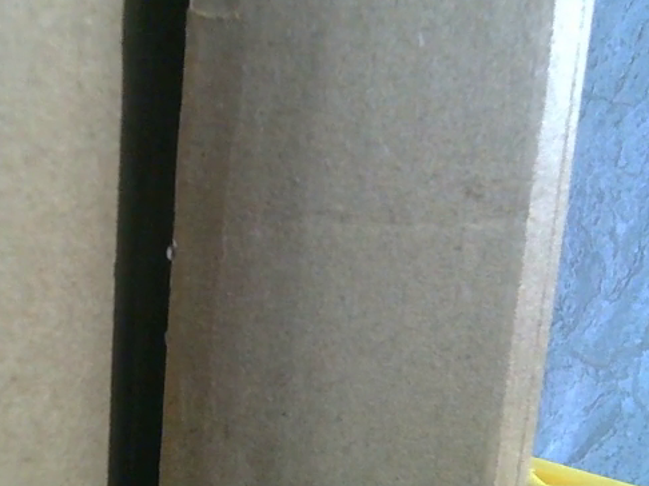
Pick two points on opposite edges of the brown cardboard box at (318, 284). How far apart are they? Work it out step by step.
Actual size ~ 4.9 cm
Opposite edges: (173, 276), (551, 298)
Apparent size = sqrt((551 - 173)**2 + (298 - 276)**2) = 379 px
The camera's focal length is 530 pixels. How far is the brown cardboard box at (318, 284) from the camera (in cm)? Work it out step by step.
Distance from the camera = focal length * actual size / apparent size = 530 * 4.9 / 379 = 6.9 cm
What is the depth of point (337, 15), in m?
0.06
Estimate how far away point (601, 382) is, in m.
0.23
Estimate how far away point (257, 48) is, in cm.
6.5
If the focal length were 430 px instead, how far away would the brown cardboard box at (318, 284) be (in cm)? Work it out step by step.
Distance from the camera = focal length * actual size / apparent size = 430 * 4.9 / 379 = 5.6 cm
